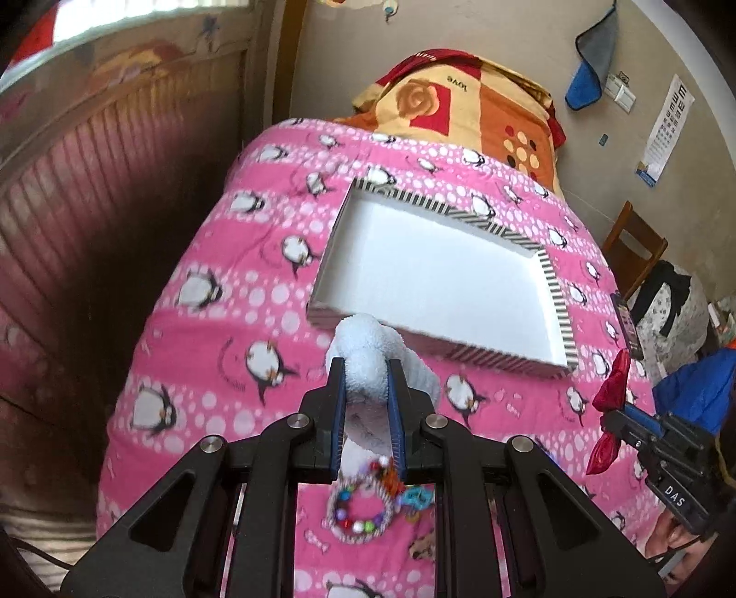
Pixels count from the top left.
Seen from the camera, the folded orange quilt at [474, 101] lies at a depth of 53.0cm.
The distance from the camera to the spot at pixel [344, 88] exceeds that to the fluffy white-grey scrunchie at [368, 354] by 53.2cm.
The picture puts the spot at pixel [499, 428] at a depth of 24.9cm.
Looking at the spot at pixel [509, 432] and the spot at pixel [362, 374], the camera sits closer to the spot at pixel [362, 374].
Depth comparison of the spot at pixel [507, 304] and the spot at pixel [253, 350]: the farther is the spot at pixel [507, 304].
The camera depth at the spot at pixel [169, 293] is 25.0cm.
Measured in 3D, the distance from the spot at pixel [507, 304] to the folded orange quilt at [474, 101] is 52.9cm.
